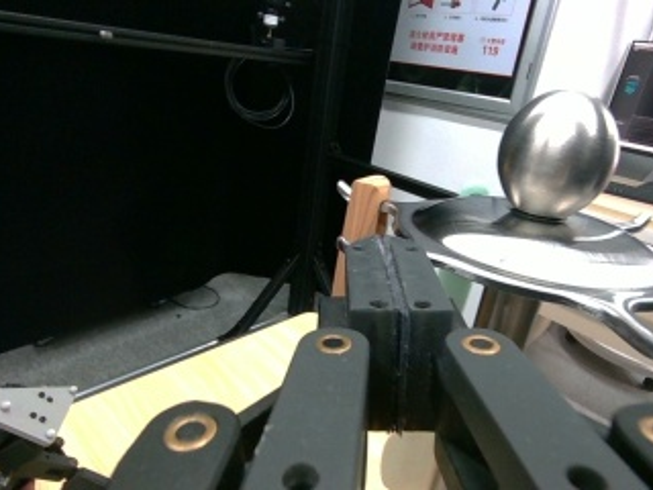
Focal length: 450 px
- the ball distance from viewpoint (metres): 0.12
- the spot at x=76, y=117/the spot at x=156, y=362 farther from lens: spot at x=156, y=362
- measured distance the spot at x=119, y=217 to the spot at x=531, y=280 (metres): 1.46
